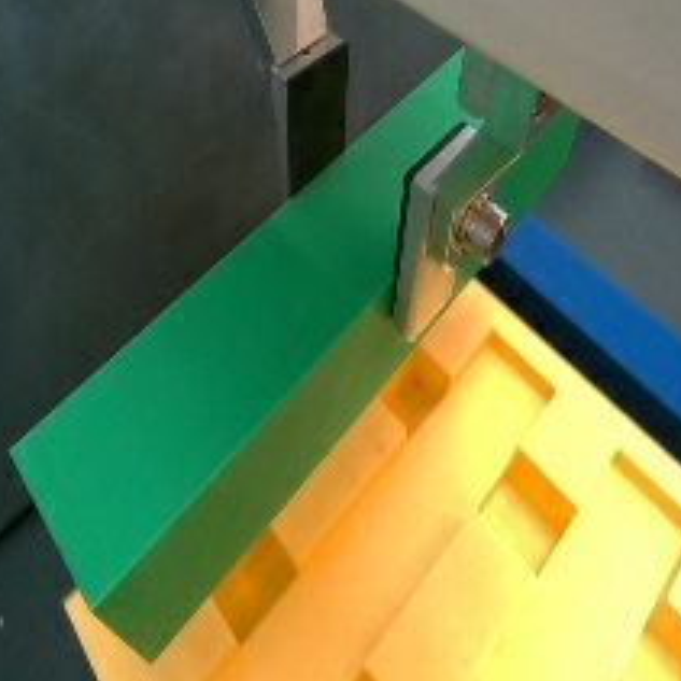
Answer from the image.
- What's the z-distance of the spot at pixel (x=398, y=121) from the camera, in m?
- 0.162 metres
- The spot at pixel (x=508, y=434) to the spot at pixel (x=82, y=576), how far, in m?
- 0.204 metres
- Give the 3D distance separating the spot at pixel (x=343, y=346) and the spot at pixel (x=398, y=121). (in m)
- 0.068 metres
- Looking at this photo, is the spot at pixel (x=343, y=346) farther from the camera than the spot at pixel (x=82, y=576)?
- Yes
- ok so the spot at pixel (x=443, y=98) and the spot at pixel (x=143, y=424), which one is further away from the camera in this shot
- The spot at pixel (x=443, y=98)
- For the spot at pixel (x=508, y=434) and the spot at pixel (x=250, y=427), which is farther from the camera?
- The spot at pixel (x=508, y=434)
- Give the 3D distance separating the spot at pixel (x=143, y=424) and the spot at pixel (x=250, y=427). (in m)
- 0.023 metres
